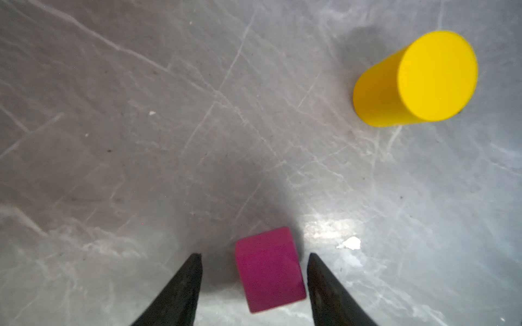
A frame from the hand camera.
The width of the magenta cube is 0.029 m.
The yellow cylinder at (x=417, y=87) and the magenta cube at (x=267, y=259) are 0.090 m apart.
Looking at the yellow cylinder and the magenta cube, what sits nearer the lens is the yellow cylinder.
